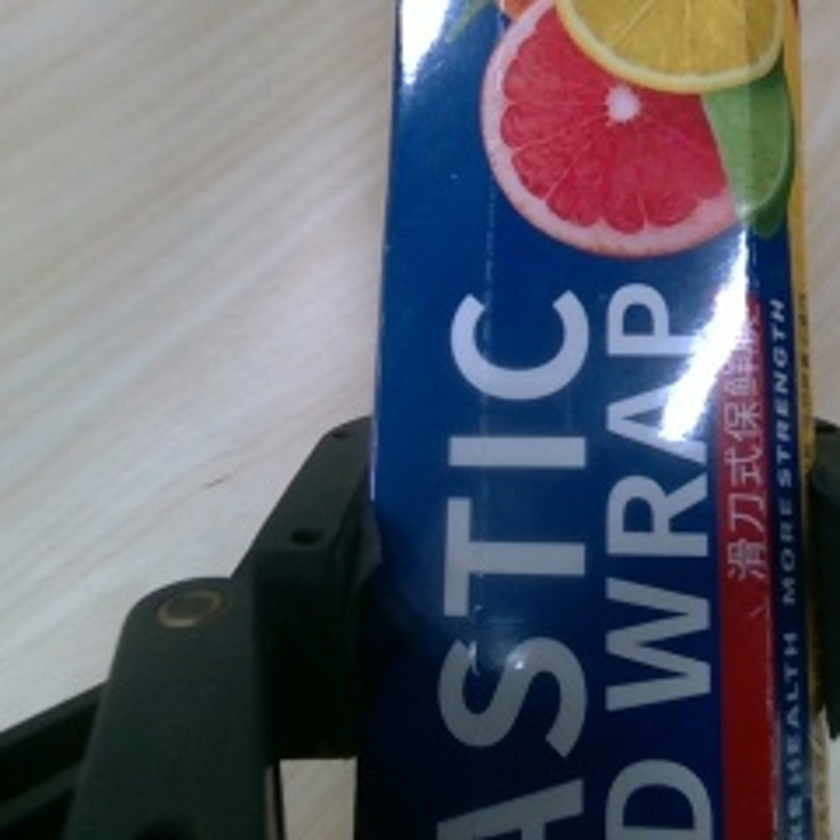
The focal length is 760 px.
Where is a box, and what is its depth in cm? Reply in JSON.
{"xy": [586, 435], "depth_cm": 8.2}
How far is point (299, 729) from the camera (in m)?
0.077
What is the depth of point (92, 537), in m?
0.153
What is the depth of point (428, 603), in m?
0.080
